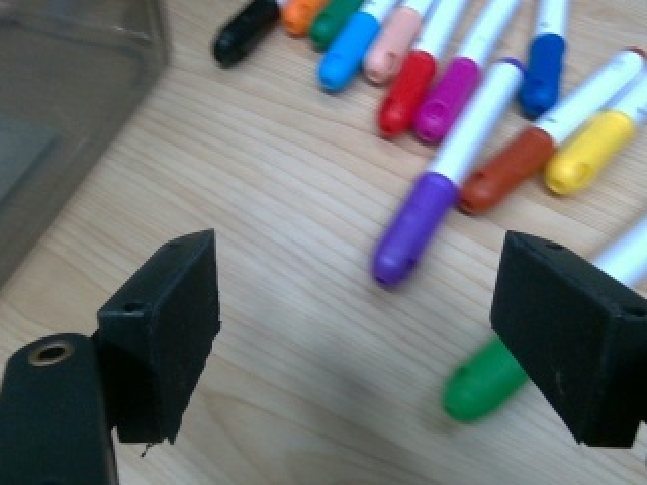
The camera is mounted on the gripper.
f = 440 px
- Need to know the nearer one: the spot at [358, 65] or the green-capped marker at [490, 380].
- The green-capped marker at [490, 380]
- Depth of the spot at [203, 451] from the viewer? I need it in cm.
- 13 centimeters
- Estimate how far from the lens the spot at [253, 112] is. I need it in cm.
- 20 centimeters
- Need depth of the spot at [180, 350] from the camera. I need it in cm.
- 8 centimeters
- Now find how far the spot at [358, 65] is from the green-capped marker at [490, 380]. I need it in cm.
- 15 centimeters
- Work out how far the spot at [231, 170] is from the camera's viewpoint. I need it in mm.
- 182 millimeters
